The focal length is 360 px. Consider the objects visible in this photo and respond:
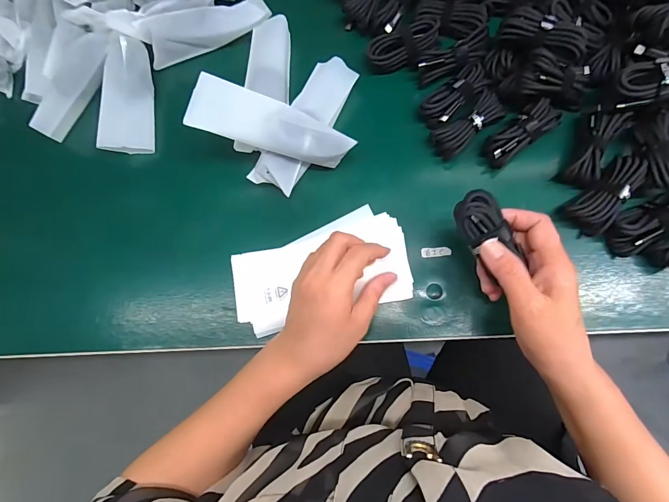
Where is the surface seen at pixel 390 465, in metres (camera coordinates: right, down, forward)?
(0.034, 0.132, 0.221)

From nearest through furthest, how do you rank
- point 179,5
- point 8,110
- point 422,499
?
point 422,499, point 179,5, point 8,110

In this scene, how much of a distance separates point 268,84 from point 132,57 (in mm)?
166

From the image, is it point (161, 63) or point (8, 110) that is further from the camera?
point (8, 110)

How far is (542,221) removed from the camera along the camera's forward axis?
0.282 m

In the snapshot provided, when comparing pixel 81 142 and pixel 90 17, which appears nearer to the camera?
pixel 90 17

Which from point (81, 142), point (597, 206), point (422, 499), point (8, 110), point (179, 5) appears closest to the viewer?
point (422, 499)

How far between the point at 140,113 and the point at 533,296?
0.450m

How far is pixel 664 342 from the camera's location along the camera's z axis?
976 millimetres

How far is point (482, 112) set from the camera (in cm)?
35.7

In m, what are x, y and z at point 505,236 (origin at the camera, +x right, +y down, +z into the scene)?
(0.135, -0.011, 0.285)

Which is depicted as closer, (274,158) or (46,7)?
(274,158)

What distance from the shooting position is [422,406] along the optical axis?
0.344 meters

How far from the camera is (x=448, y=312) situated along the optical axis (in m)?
0.351

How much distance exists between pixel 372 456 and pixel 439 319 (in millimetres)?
156

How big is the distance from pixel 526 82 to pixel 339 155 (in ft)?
0.614

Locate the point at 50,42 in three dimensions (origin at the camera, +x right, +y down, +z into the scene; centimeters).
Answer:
(-34.3, -25.2, 43.5)

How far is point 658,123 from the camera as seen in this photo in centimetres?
32.9

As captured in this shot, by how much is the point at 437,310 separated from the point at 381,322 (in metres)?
0.056

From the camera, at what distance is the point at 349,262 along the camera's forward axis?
0.309 metres

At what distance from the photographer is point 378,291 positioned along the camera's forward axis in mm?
320

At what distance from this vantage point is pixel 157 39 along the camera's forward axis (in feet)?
1.354

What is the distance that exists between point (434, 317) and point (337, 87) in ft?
0.856
